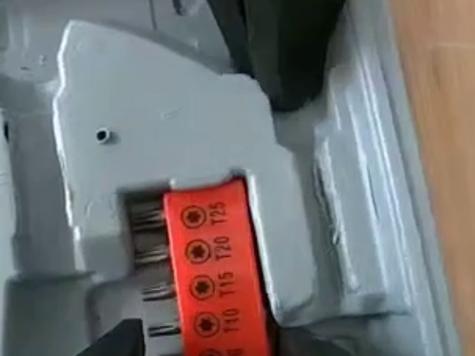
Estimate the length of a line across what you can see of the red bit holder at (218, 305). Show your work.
Physical size ≈ 1.7 cm
Edges: (178, 309), (264, 297)
Size in the image = √((264 − 178)² + (309 − 297)²) = 87 px
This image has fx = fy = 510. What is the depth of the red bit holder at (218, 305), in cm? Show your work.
Distance = focal length × physical size / size in the image = 510 × 1.7 / 87 = 10.0 cm
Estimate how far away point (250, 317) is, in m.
0.102
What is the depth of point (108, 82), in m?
0.106
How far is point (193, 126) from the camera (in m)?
0.105
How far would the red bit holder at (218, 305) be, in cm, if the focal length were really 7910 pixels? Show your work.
Distance = focal length × physical size / size in the image = 7910 × 1.7 / 87 = 154.6 cm
